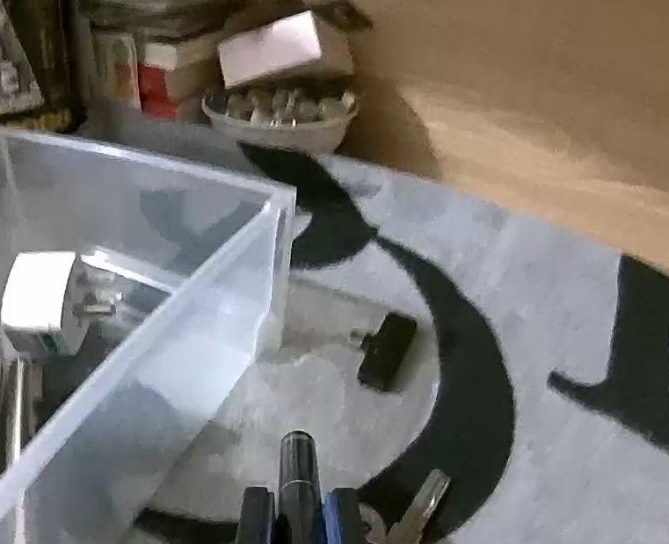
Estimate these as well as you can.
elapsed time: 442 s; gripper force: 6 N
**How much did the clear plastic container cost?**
The photo doesn't show its price, so I can't tell.

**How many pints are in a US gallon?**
8 pints

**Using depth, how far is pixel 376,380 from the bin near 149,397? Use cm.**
10.5 cm

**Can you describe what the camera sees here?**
A clear plastic container holding a white plug adapter sits on a grey surface with bold black shapes. A small black adapter lies beside it, and a key is near the dark gripper at the bottom. At the back are a bowl of small items, a white box and some stacked things, next to a wood-coloured panel.

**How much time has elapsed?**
The elapsed time is 442 s.

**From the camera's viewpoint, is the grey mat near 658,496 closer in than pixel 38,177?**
yep

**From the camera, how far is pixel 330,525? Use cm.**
10.0 cm

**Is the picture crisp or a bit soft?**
It is a bit soft and grainy, with fine details blurred.

